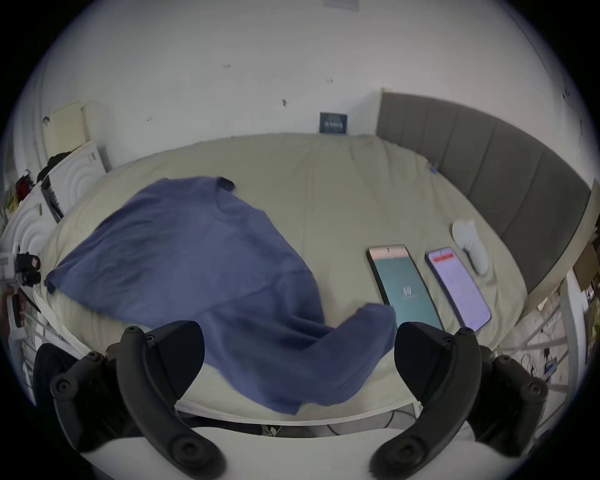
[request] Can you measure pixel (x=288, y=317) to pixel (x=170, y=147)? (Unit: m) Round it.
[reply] Looks like 1.39 m.
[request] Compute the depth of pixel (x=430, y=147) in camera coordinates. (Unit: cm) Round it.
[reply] Maybe 48 cm.
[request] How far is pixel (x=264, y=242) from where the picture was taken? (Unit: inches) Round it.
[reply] Its depth is about 10 in.
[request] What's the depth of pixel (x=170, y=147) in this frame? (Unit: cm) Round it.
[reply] About 93 cm from the camera.
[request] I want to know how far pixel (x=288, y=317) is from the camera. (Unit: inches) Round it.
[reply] Around 8 in.
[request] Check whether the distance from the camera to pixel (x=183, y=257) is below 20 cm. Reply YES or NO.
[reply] NO
